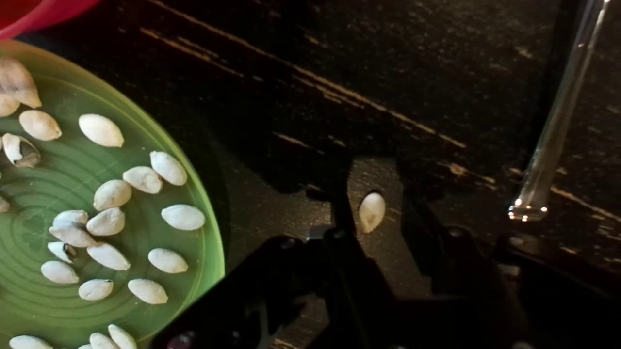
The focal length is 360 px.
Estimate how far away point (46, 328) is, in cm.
19.5
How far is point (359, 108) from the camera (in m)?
0.157
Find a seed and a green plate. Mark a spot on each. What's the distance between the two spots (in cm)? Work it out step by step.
Seed: at (182, 216), depth ≈ 16.8 cm
Green plate: at (46, 313), depth ≈ 19.1 cm
Offset across the image ≈ 9.8 cm
Depth offset = 19.1 - 16.8 = 2.3 cm
Straight-line distance = √(offset across the image² + depth offset²) = √(9.8² + 2.3²) = 10.1 cm
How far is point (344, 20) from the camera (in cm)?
14.5
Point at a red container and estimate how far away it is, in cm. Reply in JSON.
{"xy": [35, 18], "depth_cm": 9.9}
